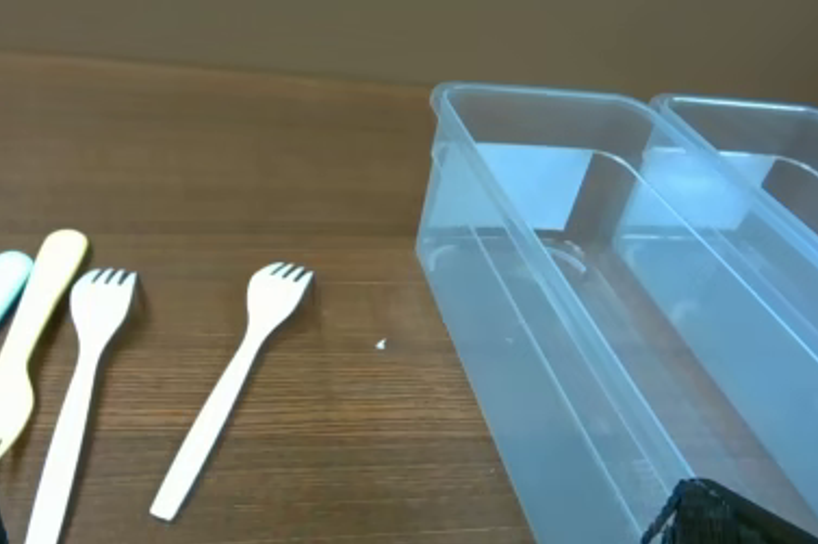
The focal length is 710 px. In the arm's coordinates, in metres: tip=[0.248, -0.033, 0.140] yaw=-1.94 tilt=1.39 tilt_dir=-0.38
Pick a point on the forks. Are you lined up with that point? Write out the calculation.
Forks: pixel (16, 393)
Spot straight below the gripper: below the image
Offset right in the image: about -0.120 m
Offset up in the image: about 0.140 m
Image right, in the arm's axes = (cos(yaw), sin(yaw)) = (cos(-1.94), sin(-1.94)) = (-0.361, -0.933)
Image up, in the arm's axes = (-sin(yaw), cos(yaw)) = (0.933, -0.361)
Move = offset right * image right + offset up * image up = -0.120 * (-0.361, -0.933) + 0.140 * (0.933, -0.361) = (0.174, 0.061) m
Target = tip + move = (0.248, -0.033) + (0.174, 0.061) = (0.422, 0.028) m
Length of the move = sqrt(0.174^2 + 0.061^2) = 0.184 m
Lined up (within 0.02 m)? 0.184 >= 0.02, so no
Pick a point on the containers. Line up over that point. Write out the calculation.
Containers: pixel (665, 350)
Spot straight below the gripper: below the image
Offset right in the image: about 0.189 m
Offset up in the image: about 0.220 m
Image right, in the arm's axes = (cos(yaw), sin(yaw)) = (cos(-1.94), sin(-1.94)) = (-0.361, -0.933)
Image up, in the arm's axes = (-sin(yaw), cos(yaw)) = (0.933, -0.361)
Move = offset right * image right + offset up * image up = 0.189 * (-0.361, -0.933) + 0.220 * (0.933, -0.361) = (0.137, -0.256) m
Target = tip + move = (0.248, -0.033) + (0.137, -0.256) = (0.385, -0.289) m
Length of the move = sqrt(0.137^2 + (-0.256)^2) = 0.290 m
Lined up to begin with (within 0.02 m)? 0.290 >= 0.02, so no
